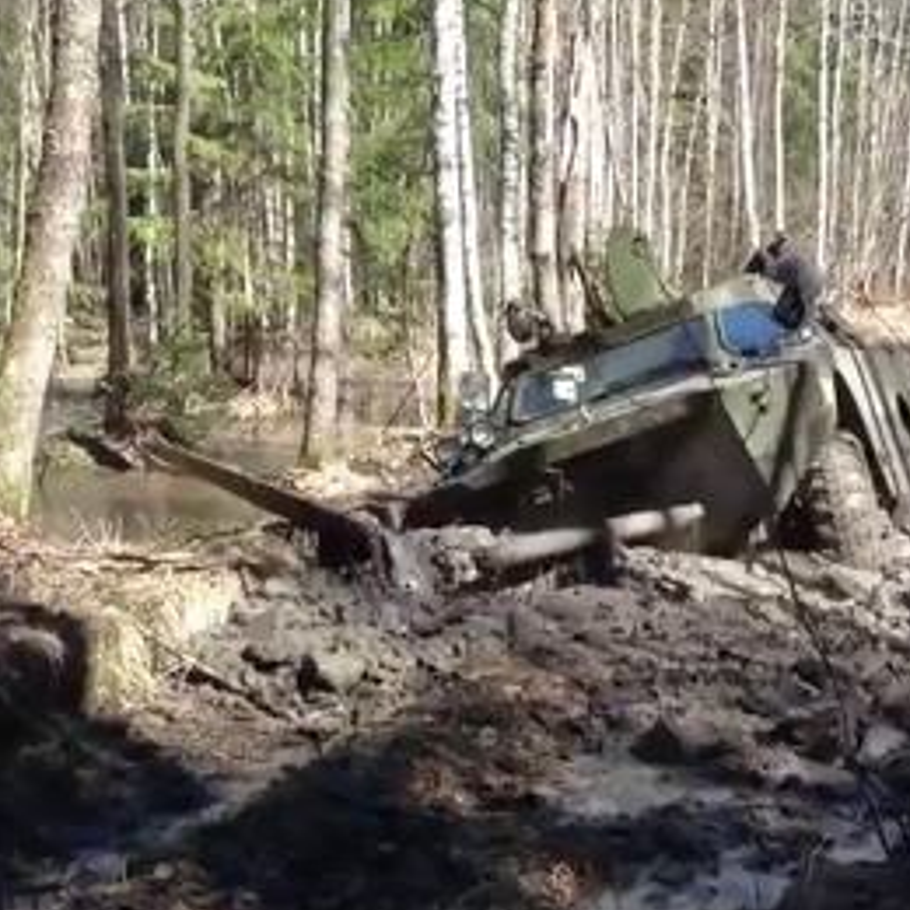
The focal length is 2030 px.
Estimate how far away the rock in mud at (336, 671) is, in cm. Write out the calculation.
Edges: (296, 669), (366, 675)
Real span ~ 36.0 cm
Apparent span = sqrt((366 - 296)**2 + (675 - 669)**2) = 70 px
Depth = focal length * real span / apparent span = 2030 * 36.0 / 70 = 1044.0 cm
